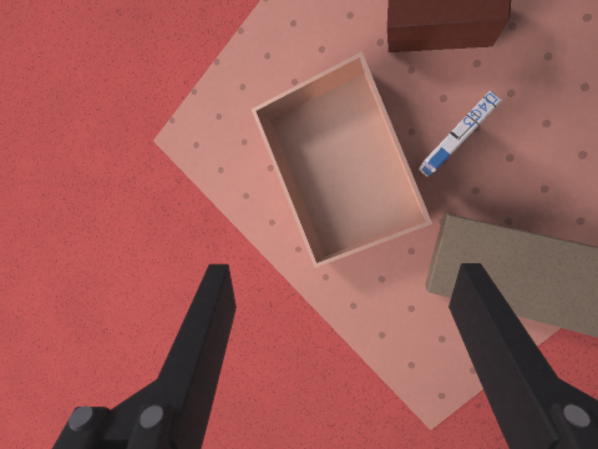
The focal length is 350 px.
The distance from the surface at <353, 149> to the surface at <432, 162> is 0.07 m.
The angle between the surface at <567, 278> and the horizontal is 0°.
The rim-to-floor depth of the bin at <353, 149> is 0.03 m.
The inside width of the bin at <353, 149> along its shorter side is 0.07 m.
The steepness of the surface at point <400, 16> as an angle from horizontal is 0°.
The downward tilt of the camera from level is 74°.
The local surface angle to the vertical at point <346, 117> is 90°.
